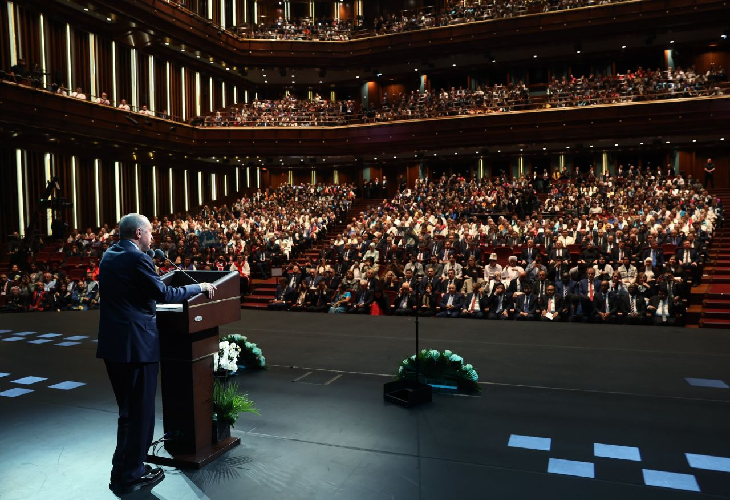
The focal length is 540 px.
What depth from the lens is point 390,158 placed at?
22266 millimetres

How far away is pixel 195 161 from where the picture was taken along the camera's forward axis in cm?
2194

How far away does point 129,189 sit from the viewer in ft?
61.6

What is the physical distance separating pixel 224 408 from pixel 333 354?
247cm

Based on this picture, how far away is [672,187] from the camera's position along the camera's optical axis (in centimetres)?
1320

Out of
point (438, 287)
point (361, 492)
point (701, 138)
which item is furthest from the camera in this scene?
point (701, 138)

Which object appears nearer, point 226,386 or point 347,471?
point 347,471

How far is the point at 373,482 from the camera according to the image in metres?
2.49

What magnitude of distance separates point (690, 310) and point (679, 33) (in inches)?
564

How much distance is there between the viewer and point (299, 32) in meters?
22.2

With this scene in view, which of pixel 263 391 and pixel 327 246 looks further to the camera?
pixel 327 246

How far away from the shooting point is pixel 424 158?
21688 millimetres

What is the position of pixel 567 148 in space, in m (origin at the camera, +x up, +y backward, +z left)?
(3.67, -19.56, -7.33)

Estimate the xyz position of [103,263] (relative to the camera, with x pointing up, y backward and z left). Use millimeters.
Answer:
(-64, -2453, 1188)

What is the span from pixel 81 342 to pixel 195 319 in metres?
4.31

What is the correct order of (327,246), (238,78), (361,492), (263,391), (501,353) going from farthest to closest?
(238,78)
(327,246)
(501,353)
(263,391)
(361,492)

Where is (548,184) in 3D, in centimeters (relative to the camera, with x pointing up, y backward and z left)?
(211, -1727, -586)

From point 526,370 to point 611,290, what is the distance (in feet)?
12.8

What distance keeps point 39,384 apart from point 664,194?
12.9 meters

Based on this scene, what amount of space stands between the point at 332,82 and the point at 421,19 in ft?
17.4

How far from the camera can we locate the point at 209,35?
19.4 m

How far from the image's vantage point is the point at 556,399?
145 inches

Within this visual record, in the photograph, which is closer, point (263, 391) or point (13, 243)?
point (263, 391)
